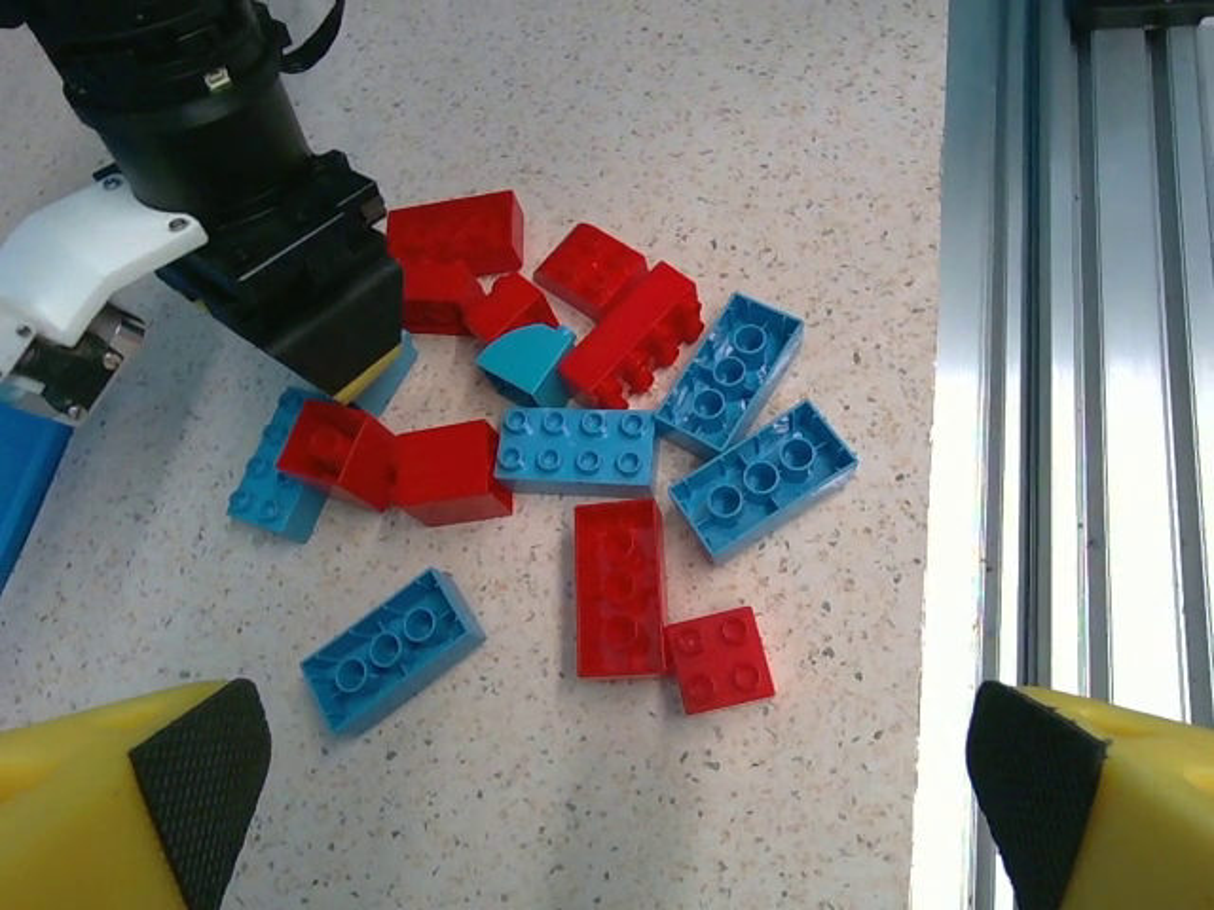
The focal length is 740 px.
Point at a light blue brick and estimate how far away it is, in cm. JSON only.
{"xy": [554, 450], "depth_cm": 29.2}
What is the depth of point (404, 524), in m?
0.321
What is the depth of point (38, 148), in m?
0.470
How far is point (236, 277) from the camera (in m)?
0.223
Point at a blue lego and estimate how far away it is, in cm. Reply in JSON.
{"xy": [423, 630], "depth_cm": 28.7}
